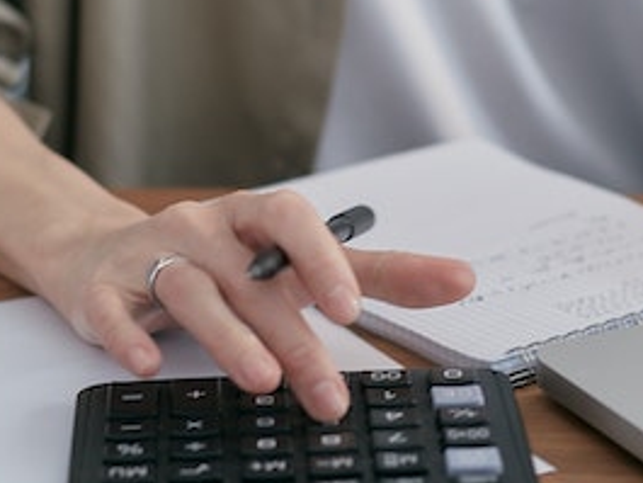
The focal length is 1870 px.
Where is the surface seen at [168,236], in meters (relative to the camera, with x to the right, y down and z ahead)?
(-0.06, 0.00, 0.75)

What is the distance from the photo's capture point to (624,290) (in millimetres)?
826

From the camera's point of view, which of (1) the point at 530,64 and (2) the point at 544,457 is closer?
(2) the point at 544,457

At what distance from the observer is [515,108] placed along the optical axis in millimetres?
1280

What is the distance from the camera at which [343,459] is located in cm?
61

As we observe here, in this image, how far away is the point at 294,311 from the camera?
698 mm

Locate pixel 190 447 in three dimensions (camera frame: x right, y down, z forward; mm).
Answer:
(-44, 69, 627)

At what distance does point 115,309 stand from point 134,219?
0.28 ft

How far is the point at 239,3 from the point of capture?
122 cm

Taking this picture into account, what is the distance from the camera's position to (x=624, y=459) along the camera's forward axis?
2.24ft

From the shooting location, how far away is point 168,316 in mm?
765

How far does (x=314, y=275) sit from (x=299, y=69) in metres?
0.54

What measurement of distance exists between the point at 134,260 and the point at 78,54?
482 millimetres

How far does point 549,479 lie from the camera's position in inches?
26.3

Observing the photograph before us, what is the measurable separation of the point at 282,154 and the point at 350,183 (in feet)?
0.91

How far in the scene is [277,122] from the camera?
1239mm

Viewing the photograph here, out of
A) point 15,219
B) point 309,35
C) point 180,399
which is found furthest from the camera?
point 309,35

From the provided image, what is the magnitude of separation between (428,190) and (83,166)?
0.34 meters

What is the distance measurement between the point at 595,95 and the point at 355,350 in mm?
575

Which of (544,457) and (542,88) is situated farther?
(542,88)

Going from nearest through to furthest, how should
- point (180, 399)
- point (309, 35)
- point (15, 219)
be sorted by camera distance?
point (180, 399)
point (15, 219)
point (309, 35)

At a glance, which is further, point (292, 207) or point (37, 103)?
point (37, 103)

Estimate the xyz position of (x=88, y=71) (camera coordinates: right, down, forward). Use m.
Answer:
(-0.15, -0.11, 1.21)
